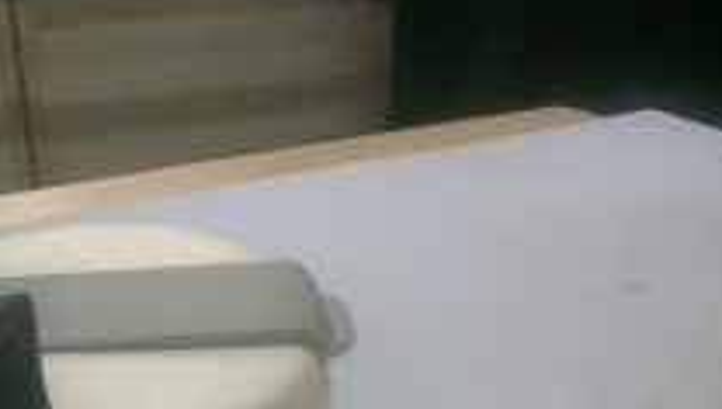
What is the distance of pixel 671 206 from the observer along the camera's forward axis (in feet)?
1.713

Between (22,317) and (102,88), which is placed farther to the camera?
(102,88)

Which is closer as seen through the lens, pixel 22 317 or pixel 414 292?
pixel 22 317

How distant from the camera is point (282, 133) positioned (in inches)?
73.28

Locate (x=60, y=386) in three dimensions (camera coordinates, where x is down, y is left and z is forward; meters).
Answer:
(0.027, 0.045, 0.108)

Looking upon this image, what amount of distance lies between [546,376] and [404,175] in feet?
0.783

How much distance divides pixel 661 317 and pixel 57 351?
330mm

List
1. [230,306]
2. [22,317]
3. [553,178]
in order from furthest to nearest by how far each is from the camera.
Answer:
[553,178] > [230,306] > [22,317]

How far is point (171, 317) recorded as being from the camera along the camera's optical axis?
0.124 m

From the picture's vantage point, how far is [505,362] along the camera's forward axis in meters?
0.332

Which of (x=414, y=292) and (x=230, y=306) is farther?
(x=414, y=292)

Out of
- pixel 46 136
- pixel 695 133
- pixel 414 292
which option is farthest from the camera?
pixel 46 136

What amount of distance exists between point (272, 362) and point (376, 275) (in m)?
0.282

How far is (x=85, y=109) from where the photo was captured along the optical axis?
154.1cm

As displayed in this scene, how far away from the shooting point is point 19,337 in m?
0.080

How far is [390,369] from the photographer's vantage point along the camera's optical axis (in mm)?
321

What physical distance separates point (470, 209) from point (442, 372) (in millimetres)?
186

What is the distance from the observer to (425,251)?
0.428m

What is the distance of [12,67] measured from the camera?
1419 millimetres

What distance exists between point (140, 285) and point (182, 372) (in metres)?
0.026

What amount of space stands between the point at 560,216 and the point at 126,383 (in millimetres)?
417

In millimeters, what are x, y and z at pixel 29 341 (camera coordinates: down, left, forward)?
(16, 38, 82)

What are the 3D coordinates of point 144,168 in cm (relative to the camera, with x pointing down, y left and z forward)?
(-8.0, 48.4, 166.4)
